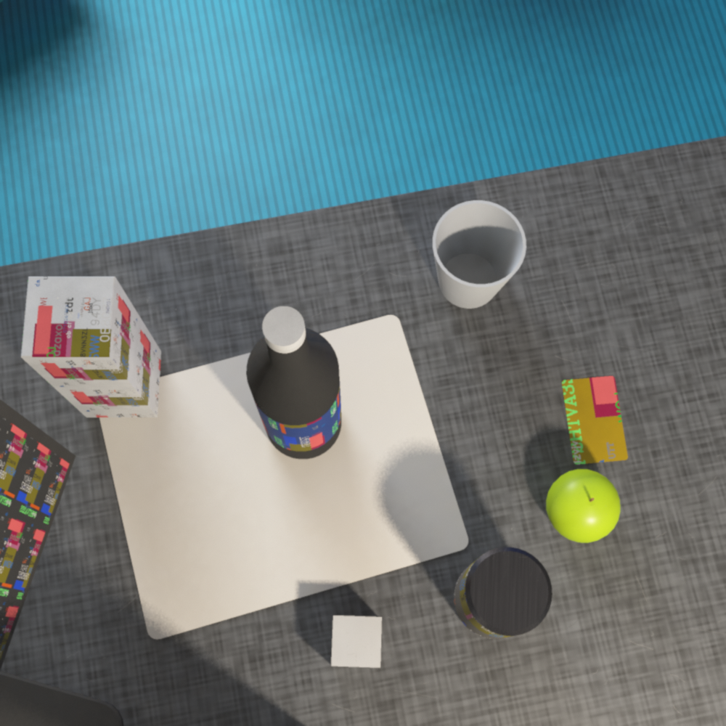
* **farther one between the cup seen at (x=476, y=251) and the bottle seen at (x=295, y=385):** cup
* **the box seen at (x=91, y=345) depth (from camera) (mm):** 822
* **pixel (x=157, y=323) depth value (mm):** 1051
